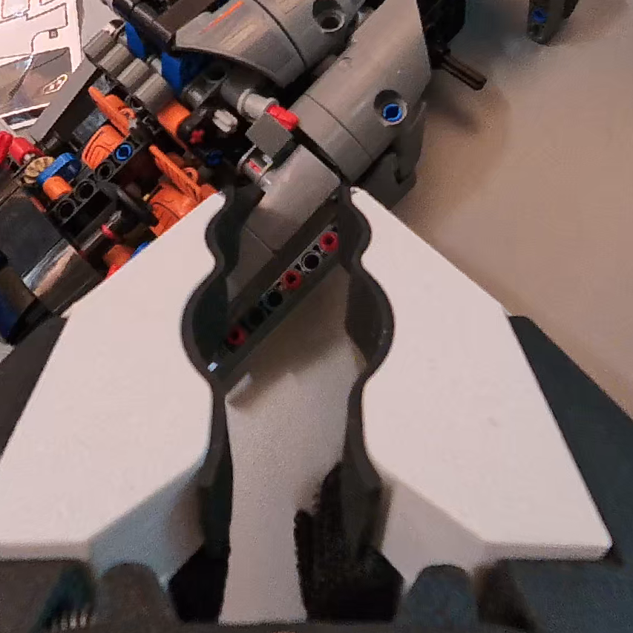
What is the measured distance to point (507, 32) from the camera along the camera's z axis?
190 millimetres

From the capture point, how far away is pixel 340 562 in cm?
16.9

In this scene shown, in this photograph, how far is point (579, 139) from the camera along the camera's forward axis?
0.18 m

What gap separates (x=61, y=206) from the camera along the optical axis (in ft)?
0.55

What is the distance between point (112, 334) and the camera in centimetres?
9.0

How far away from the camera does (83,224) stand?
0.17 meters

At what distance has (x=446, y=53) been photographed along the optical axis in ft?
0.58

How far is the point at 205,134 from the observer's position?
0.15 meters
